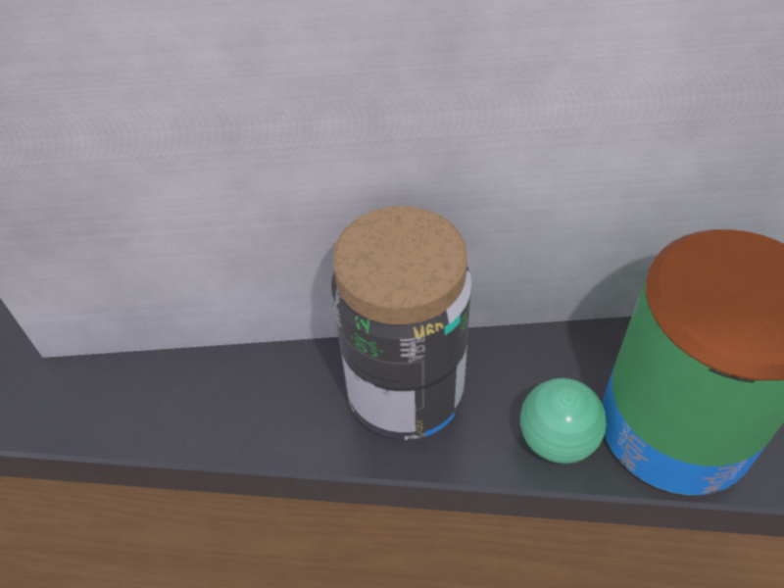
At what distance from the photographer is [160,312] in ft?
1.31

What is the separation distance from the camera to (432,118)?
0.31 m

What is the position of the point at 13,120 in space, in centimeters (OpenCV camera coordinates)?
(-14.7, -6.7, 29.9)

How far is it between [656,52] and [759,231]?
132 millimetres

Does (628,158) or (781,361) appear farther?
(628,158)

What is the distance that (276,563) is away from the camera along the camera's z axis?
1.30 m

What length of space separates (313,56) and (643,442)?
21.7 centimetres

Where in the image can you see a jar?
(402, 318)

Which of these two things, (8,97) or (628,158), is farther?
(628,158)

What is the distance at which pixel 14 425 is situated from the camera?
0.40 metres

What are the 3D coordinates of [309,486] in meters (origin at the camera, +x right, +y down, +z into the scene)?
(-0.041, 0.096, 0.384)

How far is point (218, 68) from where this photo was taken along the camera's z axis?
0.29 metres

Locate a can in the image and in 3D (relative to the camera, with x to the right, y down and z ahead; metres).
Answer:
(701, 364), at (0.114, 0.026, 0.285)

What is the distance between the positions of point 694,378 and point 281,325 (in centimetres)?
21.3

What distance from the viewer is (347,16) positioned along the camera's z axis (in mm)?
273

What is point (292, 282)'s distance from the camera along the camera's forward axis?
387 millimetres

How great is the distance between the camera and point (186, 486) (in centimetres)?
39.9

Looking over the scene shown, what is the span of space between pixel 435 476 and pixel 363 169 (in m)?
0.15

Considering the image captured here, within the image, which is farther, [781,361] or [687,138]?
[687,138]
